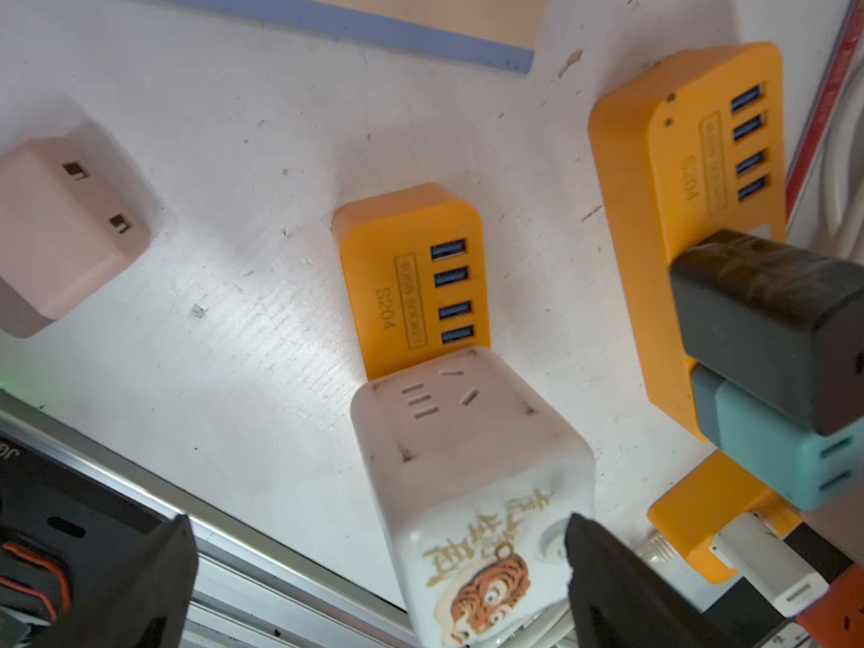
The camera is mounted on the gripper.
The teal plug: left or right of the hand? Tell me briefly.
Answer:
right
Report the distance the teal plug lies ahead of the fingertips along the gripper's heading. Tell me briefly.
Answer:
Something like 4.3 cm.
